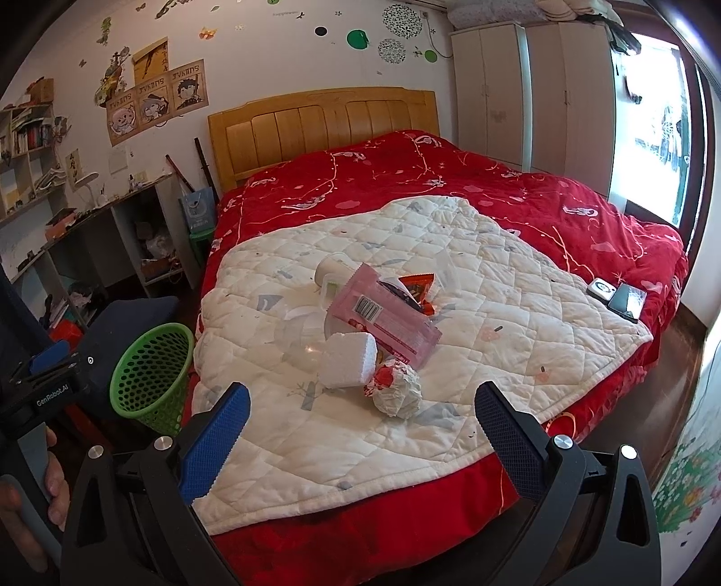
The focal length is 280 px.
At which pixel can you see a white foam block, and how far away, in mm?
[349,360], 287 mm

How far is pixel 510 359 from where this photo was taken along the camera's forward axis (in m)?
0.302

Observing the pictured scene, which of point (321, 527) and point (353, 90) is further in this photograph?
point (353, 90)

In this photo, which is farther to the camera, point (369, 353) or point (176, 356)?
point (176, 356)

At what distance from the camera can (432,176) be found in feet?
4.163

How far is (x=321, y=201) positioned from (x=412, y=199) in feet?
1.203

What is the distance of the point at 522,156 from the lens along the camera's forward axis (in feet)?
5.294

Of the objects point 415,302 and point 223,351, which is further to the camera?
point 223,351

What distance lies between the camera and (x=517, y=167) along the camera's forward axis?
169.6cm

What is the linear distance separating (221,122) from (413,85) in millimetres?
1555

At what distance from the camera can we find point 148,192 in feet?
4.863

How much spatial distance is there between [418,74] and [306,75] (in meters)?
0.962

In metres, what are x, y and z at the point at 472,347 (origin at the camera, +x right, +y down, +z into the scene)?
(0.139, 0.050, 0.321)

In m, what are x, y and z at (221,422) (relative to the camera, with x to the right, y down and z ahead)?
(-0.048, 0.040, 0.083)

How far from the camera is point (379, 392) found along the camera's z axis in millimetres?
256

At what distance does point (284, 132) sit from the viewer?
159.4cm

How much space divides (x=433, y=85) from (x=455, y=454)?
2.650 m

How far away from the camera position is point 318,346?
0.371 m
